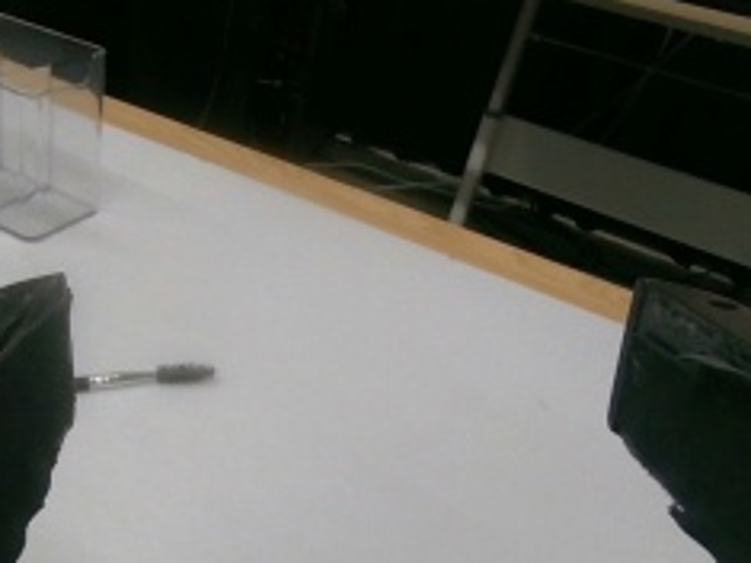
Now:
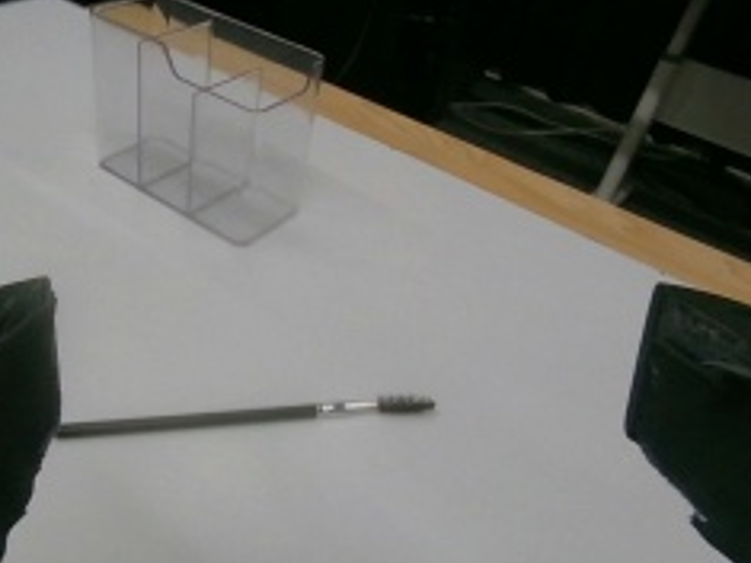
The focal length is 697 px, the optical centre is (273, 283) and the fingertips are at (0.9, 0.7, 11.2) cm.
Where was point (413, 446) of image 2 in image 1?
[193, 414]
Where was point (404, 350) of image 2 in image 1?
[192, 328]
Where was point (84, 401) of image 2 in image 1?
out of view
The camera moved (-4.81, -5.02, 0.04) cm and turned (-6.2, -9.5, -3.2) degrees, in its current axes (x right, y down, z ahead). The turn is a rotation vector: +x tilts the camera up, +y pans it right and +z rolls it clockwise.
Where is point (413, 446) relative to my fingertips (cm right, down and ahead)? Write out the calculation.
Match in image 1: (193, 414)
Lens distortion: small
Without the rotation = (193, 414) rotated by (6.2, 9.5, 3.2) degrees = (304, 335)
Disparity in y = 335 - 446 = -111 px
Pixels from centre = 335 - 283 = 52 px
Depth = (focal length * move down - pixels from centre * move ahead) / disparity = (697 * (-5.02) - 52 * 0.04) / (-111) = (-3498.94 - 2.08) / (-111) = -3501.02 / (-111) = 31.5 cm
Right of the camera = (x - centre x) * depth / focal length = (413 - 273) * 31.5 / 697 = 6.3 cm
Down from the camera = (y - centre y) * depth / focal length = (446 - 283) * 31.5 / 697 = 7.4 cm
From the fingertips = (right, down, depth) - fingertips = (6.3, 7.4, 31.5) - (0.9, 0.7, 11.2) = (5.4, 6.7, 20.3) cm
If I closed now, would that point be between the fingertips? no
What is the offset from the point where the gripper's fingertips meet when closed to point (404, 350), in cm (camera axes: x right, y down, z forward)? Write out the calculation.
Match in image 1: (192, 328)
Lens distortion: small
Without the rotation = (192, 328) rotated by (6.2, 9.5, 3.2) degrees = (308, 251)
Disparity in y = 251 - 350 = -99 px
Pixels from centre = 251 - 283 = -32 px
Depth = (focal length * move down - pixels from centre * move ahead) / disparity = (697 * (-5.02) - (-32) * 0.04) / (-99) = (-3498.94 - (-1.28)) / (-99) = -3497.66 / (-99) = 35.3 cm
Right of the camera = (x - centre x) * depth / focal length = (404 - 273) * 35.3 / 697 = 6.6 cm
Down from the camera = (y - centre y) * depth / focal length = (350 - 283) * 35.3 / 697 = 3.4 cm
From the fingertips = (right, down, depth) - fingertips = (6.6, 3.4, 35.3) - (0.9, 0.7, 11.2) = (5.7, 2.7, 24.1) cm
If I closed now, would that point be between the fingertips? no
